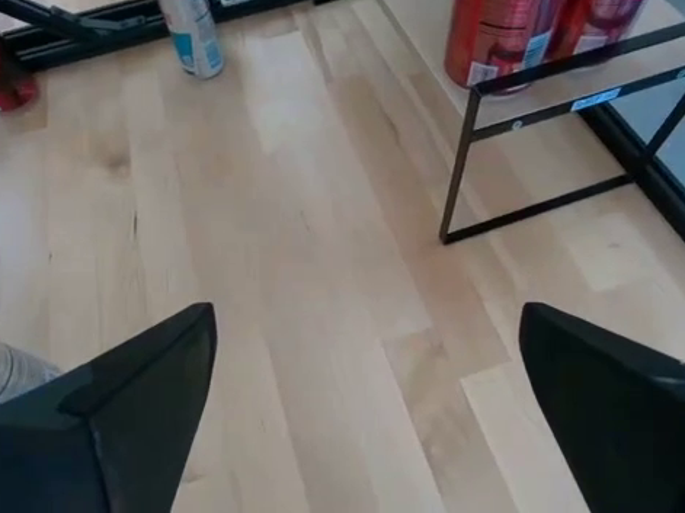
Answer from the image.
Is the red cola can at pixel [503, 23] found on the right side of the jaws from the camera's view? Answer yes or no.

Yes

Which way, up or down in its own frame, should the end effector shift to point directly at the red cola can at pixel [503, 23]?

Up

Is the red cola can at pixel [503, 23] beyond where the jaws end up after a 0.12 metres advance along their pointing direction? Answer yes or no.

Yes

